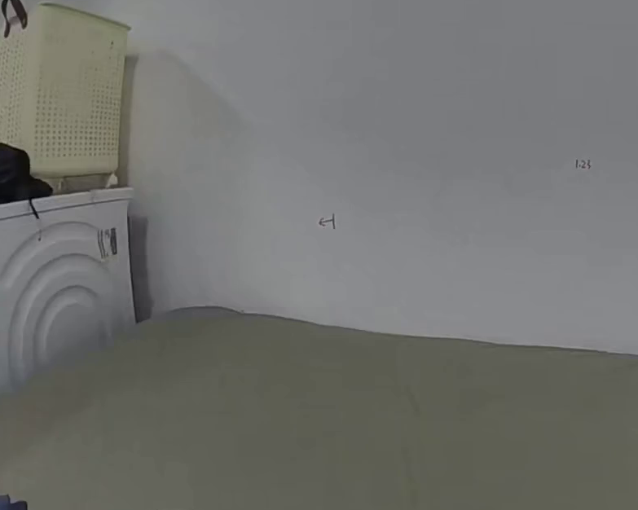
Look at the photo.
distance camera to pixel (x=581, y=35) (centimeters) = 94
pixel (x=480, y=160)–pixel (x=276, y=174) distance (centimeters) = 55
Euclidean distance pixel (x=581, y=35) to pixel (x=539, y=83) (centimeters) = 17
